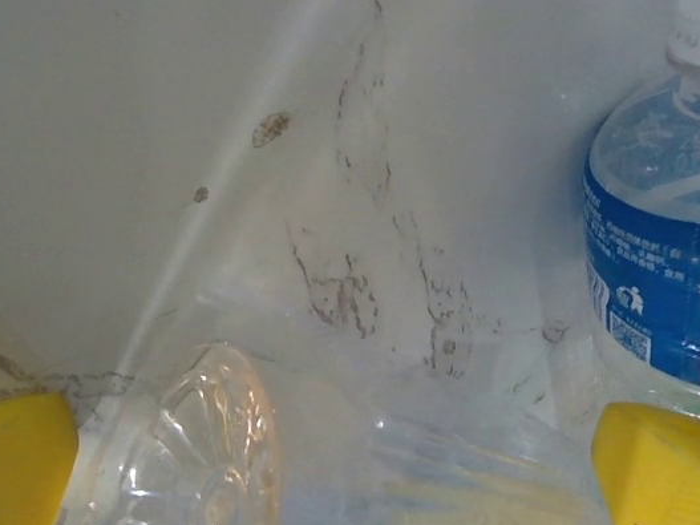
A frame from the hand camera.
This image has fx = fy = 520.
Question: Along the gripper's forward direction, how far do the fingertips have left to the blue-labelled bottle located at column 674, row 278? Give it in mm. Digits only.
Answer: 19

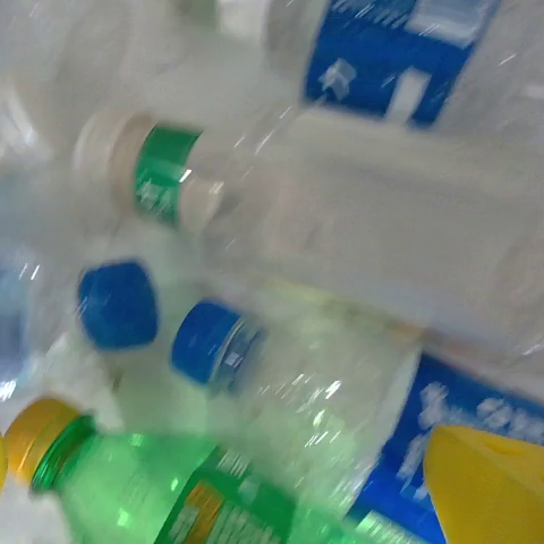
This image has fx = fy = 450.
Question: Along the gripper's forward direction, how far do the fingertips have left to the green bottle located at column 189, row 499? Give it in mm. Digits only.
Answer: 17

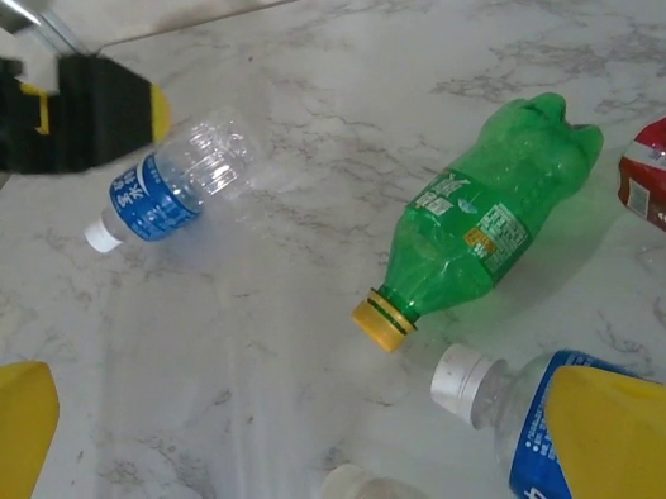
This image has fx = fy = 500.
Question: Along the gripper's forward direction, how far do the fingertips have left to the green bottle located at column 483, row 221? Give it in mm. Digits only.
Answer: 148

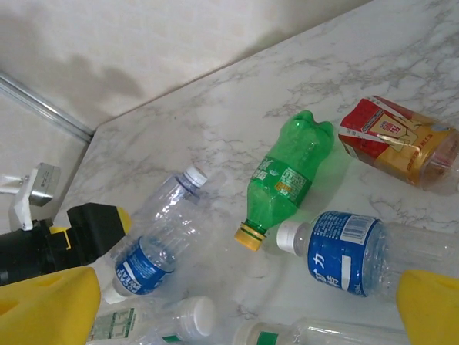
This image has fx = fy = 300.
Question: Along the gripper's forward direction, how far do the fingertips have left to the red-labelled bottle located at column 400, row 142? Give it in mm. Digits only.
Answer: 174

